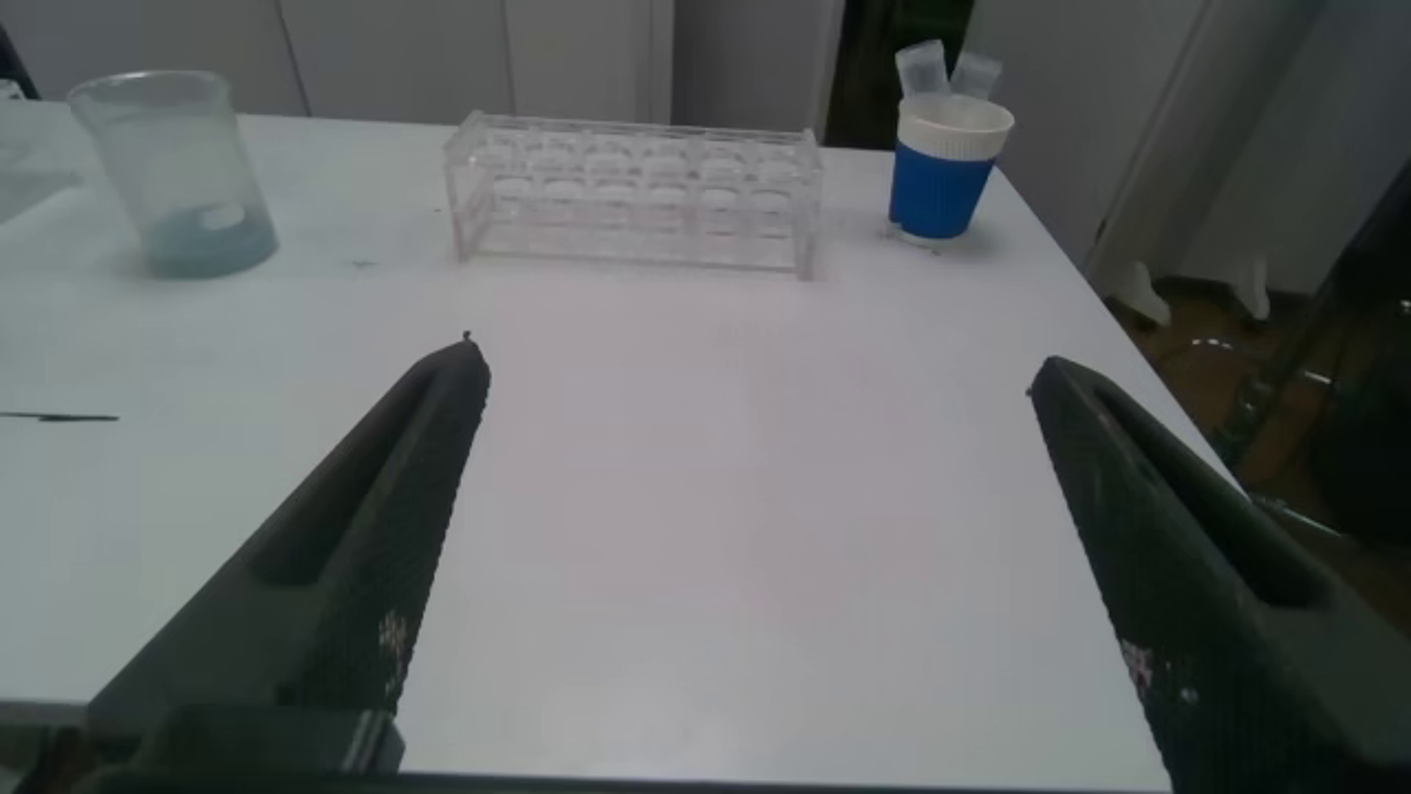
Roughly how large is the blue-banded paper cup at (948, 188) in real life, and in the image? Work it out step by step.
Real span ≈ 10.0 cm
Edge pixels: (943, 239), (958, 96)
Span in the image = √((958 − 943)² + (239 − 96)²) = 144 px
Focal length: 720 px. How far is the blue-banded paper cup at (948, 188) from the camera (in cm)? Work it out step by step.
Distance from the camera = focal length × real span ÷ span in the image = 720 × 10.0 ÷ 144 = 50.0 cm
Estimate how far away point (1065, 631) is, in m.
0.283
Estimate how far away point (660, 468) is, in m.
0.341
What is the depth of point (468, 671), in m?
0.260
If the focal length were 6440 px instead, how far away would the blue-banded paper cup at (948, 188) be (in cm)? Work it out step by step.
Distance from the camera = focal length × real span ÷ span in the image = 6440 × 10.0 ÷ 144 = 447.2 cm
